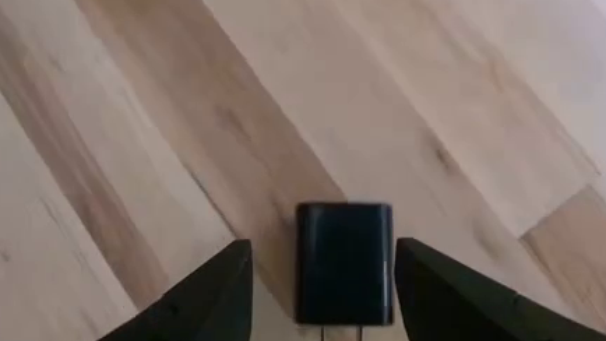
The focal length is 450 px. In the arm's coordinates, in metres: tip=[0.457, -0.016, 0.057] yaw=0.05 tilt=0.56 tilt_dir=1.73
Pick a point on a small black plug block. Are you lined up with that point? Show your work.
Small black plug block: at (344, 262)
Going straight down, the gripper lands at: (333, 259)
Offset right in the picture ~ 0.004 m
Offset up in the picture ~ 0.000 m
Picture right, in the arm's axes = (cos(yaw), sin(yaw)) = (cos(0.05), sin(0.05)) = (0.999, 0.050)
Picture up, in the arm's axes = (-sin(yaw), cos(yaw)) = (-0.050, 0.999)
Move = offset right * picture right + offset up * picture up = 0.004 * (0.999, 0.050) + 0.000 * (-0.050, 0.999) = (0.004, 0.000) m
Goal = tip + move = (0.457, -0.016) + (0.004, 0.000) = (0.461, -0.016) m
Distance to move = sqrt(0.004**2 + 0.000**2) = 0.004 m
Lined up (within 0.02 m)? 0.004 < 0.02, so yes
